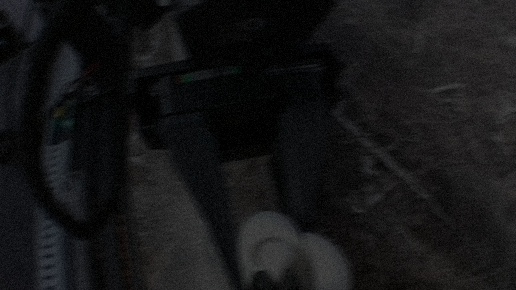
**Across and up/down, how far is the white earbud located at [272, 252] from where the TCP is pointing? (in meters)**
left by 0.000 / up by 0.010

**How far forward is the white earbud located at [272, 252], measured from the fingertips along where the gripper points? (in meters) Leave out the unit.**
0.006

